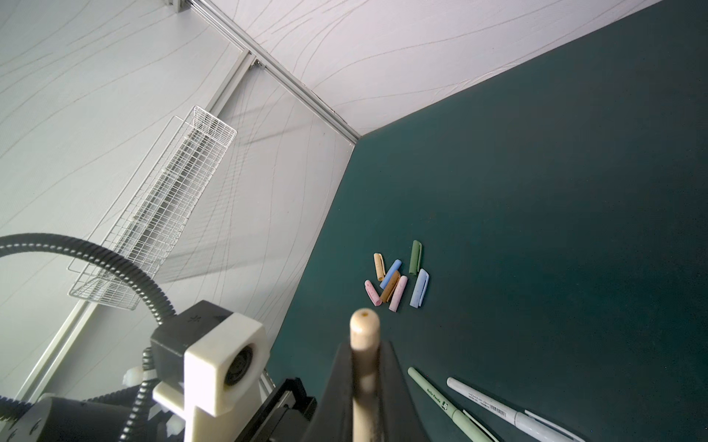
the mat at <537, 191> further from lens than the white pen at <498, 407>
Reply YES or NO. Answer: YES
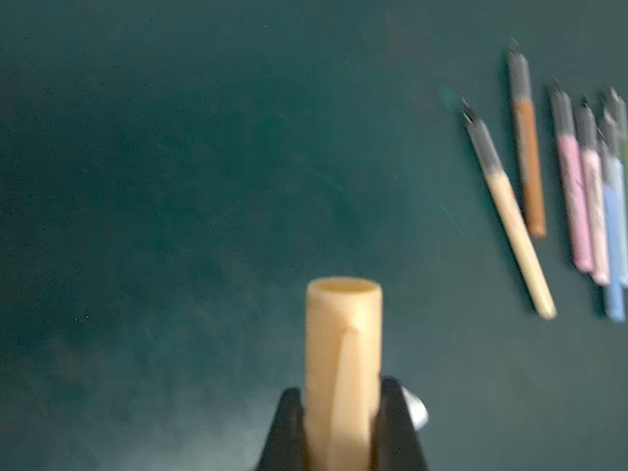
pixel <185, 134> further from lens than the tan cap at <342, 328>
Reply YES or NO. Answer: YES
